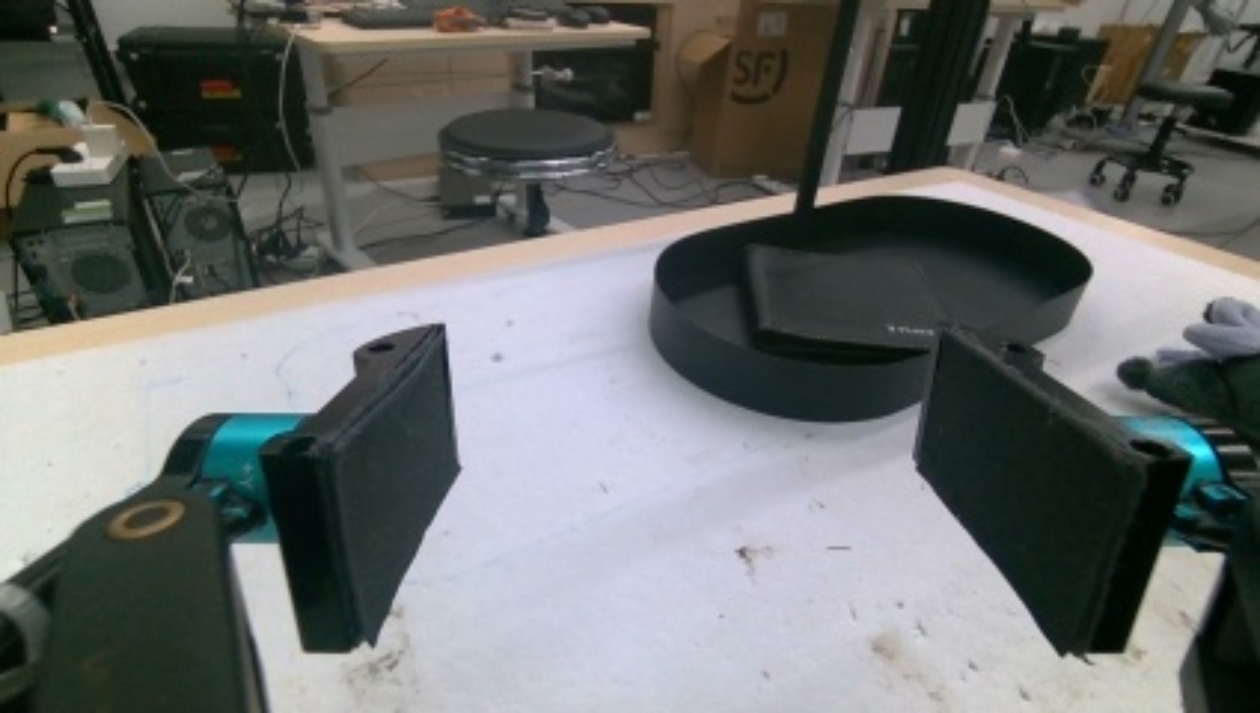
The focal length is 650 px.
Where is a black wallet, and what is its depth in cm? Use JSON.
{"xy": [842, 304], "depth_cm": 34.6}
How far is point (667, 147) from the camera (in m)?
2.831
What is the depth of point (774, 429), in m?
0.280
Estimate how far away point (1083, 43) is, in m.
3.320
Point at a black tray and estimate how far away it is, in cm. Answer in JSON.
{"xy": [1008, 274], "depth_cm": 42.8}
